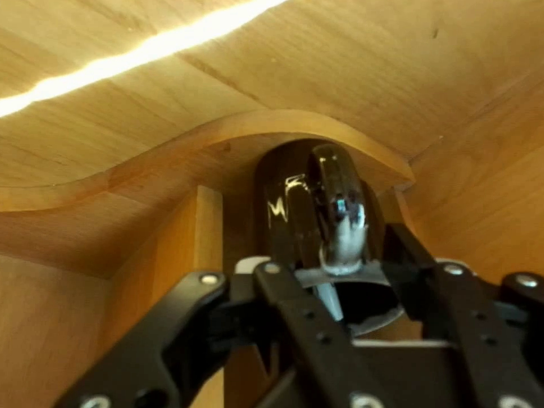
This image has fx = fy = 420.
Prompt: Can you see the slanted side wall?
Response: yes

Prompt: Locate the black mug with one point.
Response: [283, 226]

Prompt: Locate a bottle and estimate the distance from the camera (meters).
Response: I don't see a bottle.

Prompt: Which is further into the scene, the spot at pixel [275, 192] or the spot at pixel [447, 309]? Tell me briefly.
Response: The spot at pixel [275, 192], I'd say.

